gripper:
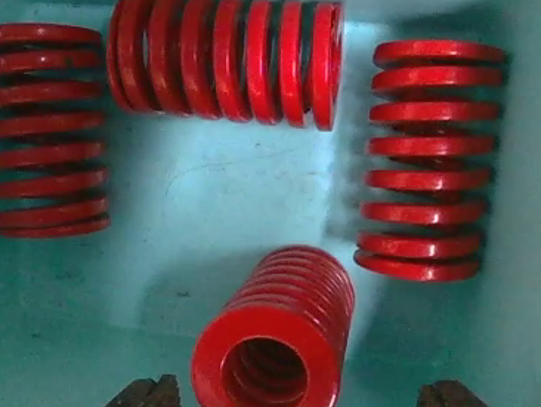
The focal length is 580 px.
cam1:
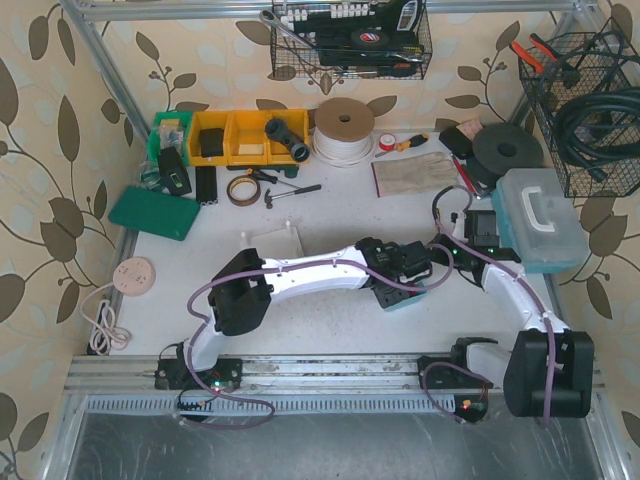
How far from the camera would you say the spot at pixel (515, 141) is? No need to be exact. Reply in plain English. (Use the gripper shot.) Seen from the camera, the spot at pixel (515, 141) lies at a depth of 12 centimetres.
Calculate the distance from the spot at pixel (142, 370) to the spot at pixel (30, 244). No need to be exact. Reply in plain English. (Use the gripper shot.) The straight-line distance between the spot at pixel (142, 370) and the spot at pixel (30, 244) is 5 centimetres.
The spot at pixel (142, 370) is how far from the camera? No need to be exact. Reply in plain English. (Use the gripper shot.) The spot at pixel (142, 370) has a depth from the camera of 15 centimetres.
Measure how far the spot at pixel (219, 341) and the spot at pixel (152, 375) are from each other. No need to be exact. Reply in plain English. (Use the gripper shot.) A straight line from the spot at pixel (219, 341) to the spot at pixel (152, 375) would be 5 centimetres long.
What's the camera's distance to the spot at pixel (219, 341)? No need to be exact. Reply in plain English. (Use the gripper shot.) The spot at pixel (219, 341) is at a depth of 11 centimetres.
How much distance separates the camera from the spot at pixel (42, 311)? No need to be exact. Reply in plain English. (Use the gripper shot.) From the lens, the spot at pixel (42, 311) is about 17 centimetres away.
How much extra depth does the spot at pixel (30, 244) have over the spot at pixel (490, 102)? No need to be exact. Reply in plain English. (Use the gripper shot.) Along the optical axis, the spot at pixel (30, 244) is offset behind the spot at pixel (490, 102) by 5 centimetres.
